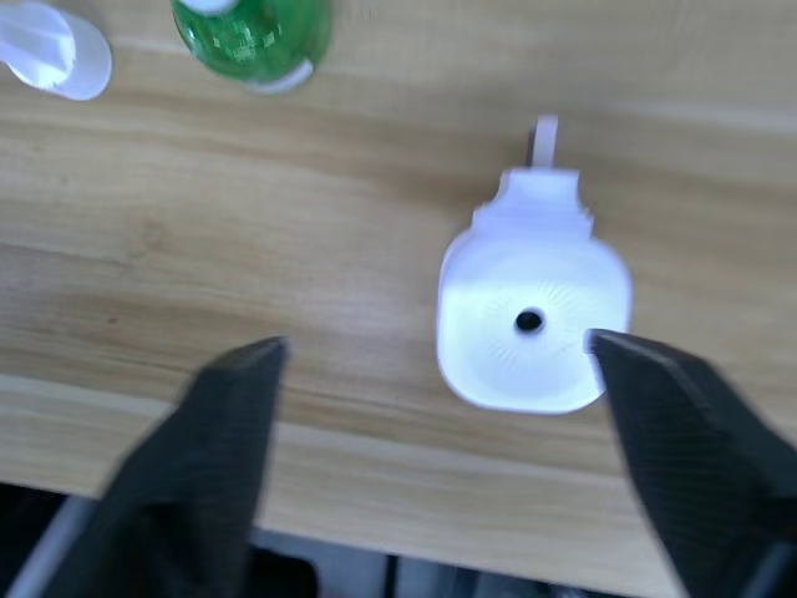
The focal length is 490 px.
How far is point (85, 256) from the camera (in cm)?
19.3
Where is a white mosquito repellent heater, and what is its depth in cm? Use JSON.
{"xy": [529, 280], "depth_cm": 13.2}
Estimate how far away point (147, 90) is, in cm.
17.3
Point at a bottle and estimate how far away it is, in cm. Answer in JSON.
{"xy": [267, 44], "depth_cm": 13.5}
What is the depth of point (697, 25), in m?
0.149
